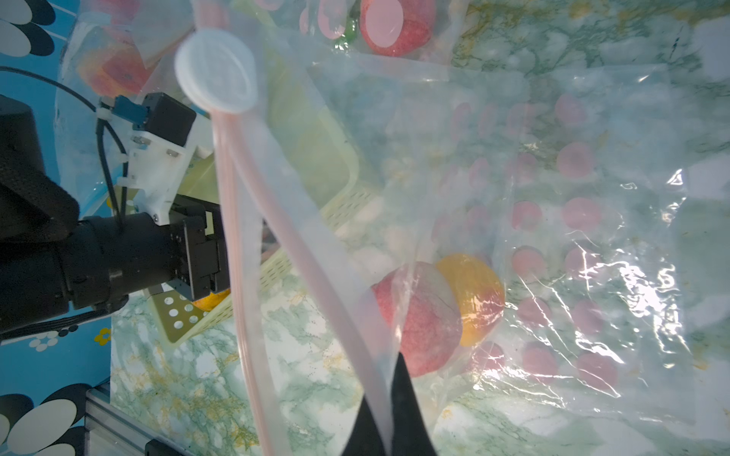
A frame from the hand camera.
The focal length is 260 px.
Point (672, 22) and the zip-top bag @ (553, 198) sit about 14.7 cm from each other.
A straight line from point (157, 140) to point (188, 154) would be 2.0 cm long.
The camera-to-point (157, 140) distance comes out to 19.5 cm.
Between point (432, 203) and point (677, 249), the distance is 18.7 cm.
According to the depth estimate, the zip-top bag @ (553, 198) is 22.2 cm from the camera.
